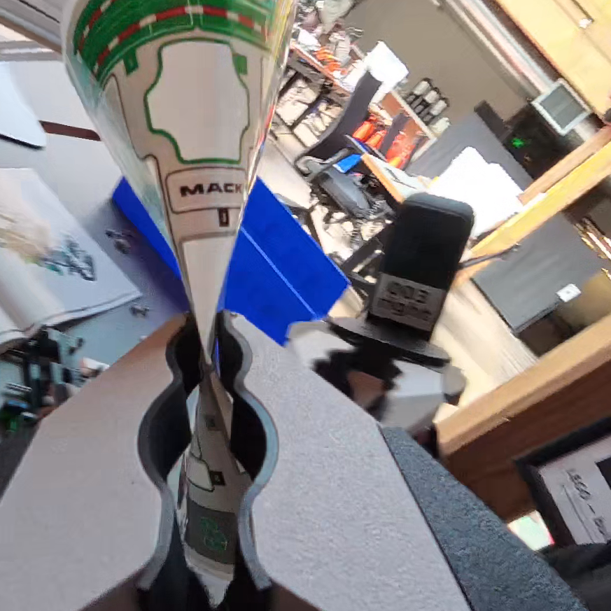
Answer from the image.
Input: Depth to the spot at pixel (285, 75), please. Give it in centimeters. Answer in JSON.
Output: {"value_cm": 534.5}
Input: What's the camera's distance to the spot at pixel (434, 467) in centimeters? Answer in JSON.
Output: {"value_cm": 9.0}
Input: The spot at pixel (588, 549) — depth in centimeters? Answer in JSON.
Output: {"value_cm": 46.3}
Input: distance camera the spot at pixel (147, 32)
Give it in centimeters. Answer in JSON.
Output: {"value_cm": 12.0}
